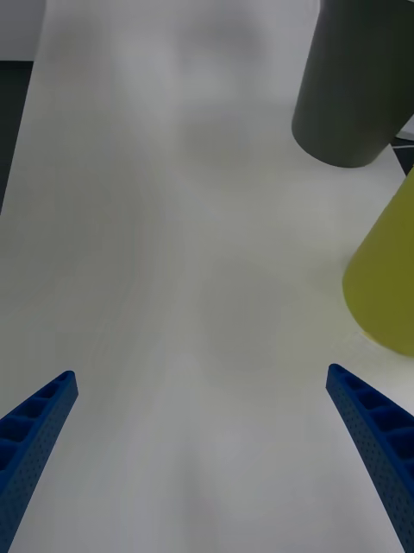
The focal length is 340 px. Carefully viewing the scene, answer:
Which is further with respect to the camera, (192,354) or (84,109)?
(84,109)

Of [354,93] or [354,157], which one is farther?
[354,157]

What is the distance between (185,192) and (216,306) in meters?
0.184

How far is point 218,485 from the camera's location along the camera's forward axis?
32.3cm

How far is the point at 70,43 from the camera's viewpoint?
64.9 centimetres

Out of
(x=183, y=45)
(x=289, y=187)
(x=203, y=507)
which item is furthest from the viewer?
(x=183, y=45)

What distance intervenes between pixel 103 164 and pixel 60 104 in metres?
0.162

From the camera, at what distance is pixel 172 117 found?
0.572 m

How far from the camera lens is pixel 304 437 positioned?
35.2 centimetres

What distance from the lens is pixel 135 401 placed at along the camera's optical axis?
350 mm

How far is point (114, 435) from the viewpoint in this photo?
332 millimetres

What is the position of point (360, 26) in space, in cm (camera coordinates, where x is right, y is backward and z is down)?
(18.0, -38.5, -29.1)

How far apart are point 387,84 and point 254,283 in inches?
11.67

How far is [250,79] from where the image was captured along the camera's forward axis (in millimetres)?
656

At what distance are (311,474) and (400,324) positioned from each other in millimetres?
183

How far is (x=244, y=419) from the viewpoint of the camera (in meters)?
0.355

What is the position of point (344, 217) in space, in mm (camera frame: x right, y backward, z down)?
(210, -502, -92)

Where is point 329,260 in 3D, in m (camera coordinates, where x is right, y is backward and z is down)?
(0.171, -0.463, -0.026)

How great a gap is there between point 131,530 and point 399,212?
37.9cm

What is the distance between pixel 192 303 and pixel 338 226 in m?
0.249

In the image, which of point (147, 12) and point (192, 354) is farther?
point (147, 12)

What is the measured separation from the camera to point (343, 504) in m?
0.326

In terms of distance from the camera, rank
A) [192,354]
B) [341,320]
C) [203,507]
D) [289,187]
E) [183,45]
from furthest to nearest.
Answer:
[183,45] → [289,187] → [341,320] → [192,354] → [203,507]
